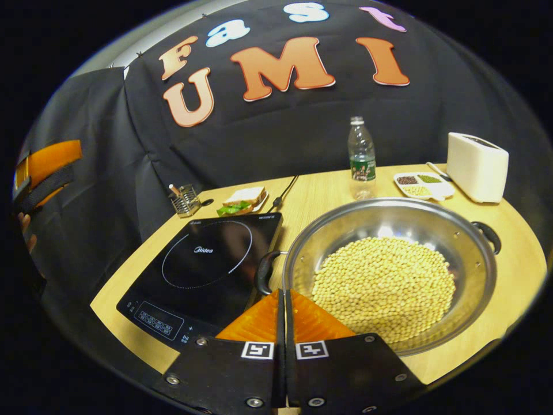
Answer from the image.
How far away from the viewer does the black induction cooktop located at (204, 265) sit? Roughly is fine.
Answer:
27cm
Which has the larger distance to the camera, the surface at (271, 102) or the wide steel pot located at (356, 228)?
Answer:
the surface at (271, 102)
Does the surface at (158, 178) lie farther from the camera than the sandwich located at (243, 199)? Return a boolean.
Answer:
true
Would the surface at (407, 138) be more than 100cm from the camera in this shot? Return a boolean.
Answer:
false
